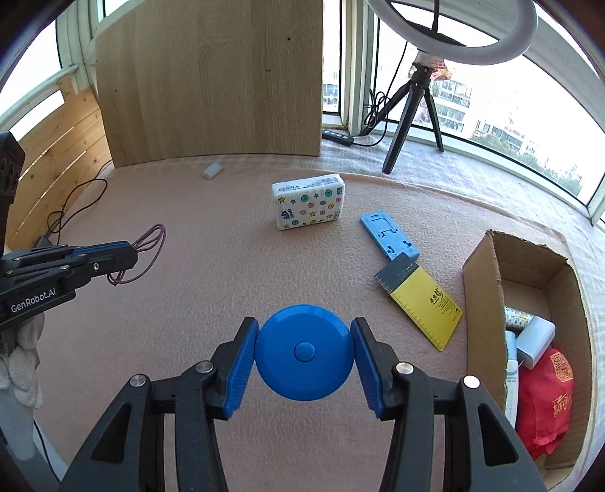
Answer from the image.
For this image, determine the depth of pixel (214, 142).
Approximately 371 millimetres.

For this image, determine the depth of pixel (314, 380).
Approximately 88 millimetres.

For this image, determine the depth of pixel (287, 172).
Approximately 328 millimetres.

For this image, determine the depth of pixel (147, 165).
Approximately 407 millimetres.

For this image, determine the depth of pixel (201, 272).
Approximately 236 millimetres.

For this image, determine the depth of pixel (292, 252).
Approximately 246 millimetres.

